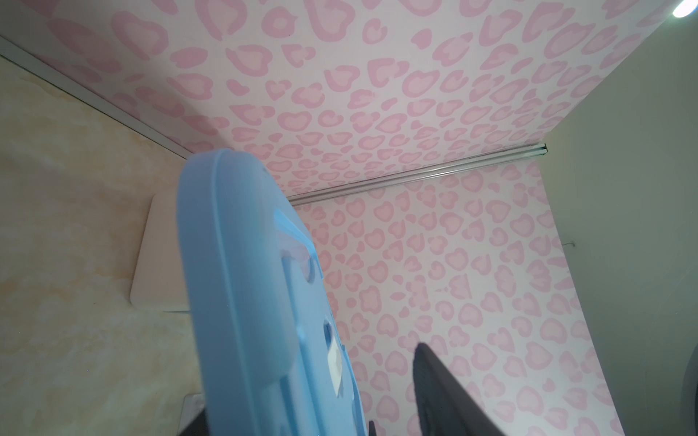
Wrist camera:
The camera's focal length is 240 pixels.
Between the surface at (472, 25) and the surface at (95, 239), how far is it? Round it.
=> 25 in
How far is the surface at (497, 157) to the surface at (416, 259)? Round it.
=> 17 in
Estimate depth: the surface at (497, 157). Round it.
=> 32 in
Depth reading at the surface at (559, 414)? Round it.
=> 27 in
So how far is the surface at (341, 246) from the surface at (367, 204)? Round it.
=> 7 in
